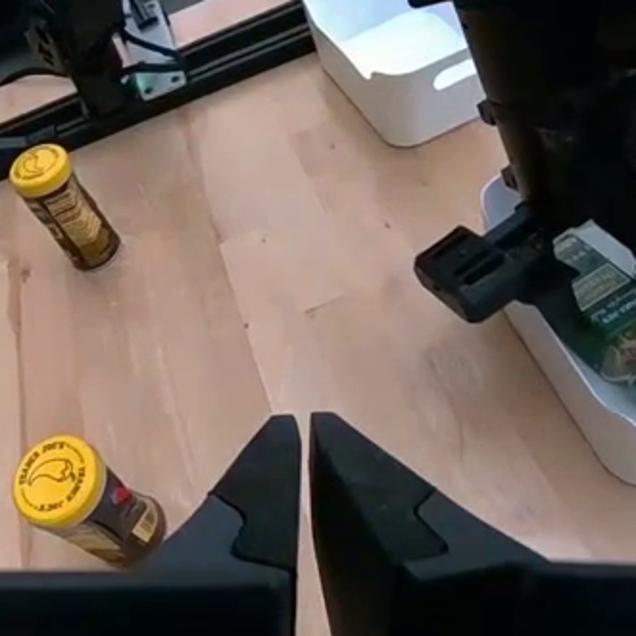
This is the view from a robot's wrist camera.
Input: With the gripper opened to 100 millimeters, will the yellow lid at 60,473 fit between the fingers?
Output: Yes.
Input: From this vantage point, how far off is the green-lidded spice jar at 629,339? (Unit: mm) A rough figure will do.
Output: The distance from the camera to the green-lidded spice jar at 629,339 is 345 millimeters.
Input: What depth does the camera see the yellow lid at 60,473 at? (Unit: mm) A rough figure will do.
Output: From the viewpoint of this photo, the yellow lid at 60,473 is 328 millimeters away.
